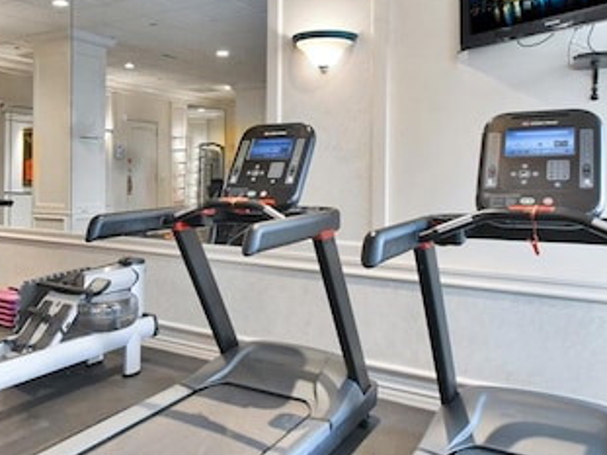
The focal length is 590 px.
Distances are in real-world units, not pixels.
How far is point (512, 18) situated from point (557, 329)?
1626 millimetres

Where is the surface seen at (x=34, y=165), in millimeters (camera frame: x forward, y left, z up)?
(5520, 2686, 612)

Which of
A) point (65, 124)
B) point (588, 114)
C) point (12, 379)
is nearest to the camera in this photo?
point (588, 114)

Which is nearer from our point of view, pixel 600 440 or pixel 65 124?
pixel 600 440

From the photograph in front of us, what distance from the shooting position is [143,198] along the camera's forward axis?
19.9 ft

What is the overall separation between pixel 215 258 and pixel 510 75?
2.23 metres

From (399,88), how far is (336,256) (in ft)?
4.09

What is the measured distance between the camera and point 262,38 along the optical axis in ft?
14.8

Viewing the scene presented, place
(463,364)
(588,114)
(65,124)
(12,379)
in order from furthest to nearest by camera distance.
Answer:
(65,124) → (463,364) → (12,379) → (588,114)

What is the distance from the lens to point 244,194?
116 inches

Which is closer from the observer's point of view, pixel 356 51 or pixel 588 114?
pixel 588 114

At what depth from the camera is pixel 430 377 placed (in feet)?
12.3

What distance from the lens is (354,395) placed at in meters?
3.15

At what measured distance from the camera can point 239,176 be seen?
9.91ft

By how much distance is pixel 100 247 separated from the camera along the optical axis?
4.91m

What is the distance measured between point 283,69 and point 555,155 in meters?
2.04

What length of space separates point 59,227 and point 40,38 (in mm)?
1987

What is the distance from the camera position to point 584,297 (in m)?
3.40

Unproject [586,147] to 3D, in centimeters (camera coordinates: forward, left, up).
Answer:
(246, -104, 32)

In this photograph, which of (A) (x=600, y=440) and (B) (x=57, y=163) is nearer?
(A) (x=600, y=440)

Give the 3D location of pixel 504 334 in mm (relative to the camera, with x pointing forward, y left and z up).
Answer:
(3578, -1051, -564)

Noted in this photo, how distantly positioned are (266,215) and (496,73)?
1628 millimetres

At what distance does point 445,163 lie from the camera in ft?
11.9
